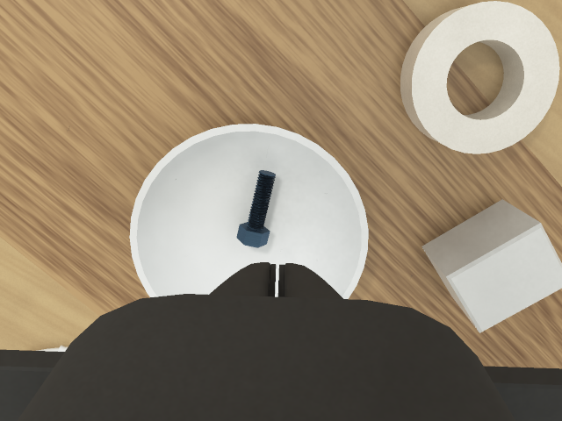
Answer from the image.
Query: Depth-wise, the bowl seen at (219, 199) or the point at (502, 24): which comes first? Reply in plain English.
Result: Closer: the point at (502, 24)
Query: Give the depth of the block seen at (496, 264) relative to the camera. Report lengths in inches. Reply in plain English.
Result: Maybe 8.3 inches.
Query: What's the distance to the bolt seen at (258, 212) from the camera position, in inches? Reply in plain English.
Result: 8.9 inches or so.
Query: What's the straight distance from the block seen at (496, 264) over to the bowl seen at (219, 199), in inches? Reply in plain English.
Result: 4.9 inches or so.
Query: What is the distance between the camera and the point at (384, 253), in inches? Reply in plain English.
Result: I'd estimate 9.8 inches.
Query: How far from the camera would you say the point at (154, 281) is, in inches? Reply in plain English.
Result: Its depth is about 9.0 inches.
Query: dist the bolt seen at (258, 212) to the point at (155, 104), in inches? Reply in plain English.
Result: About 2.6 inches, straight-line.
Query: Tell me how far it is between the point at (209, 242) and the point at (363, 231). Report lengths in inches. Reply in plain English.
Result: Estimated: 2.9 inches.
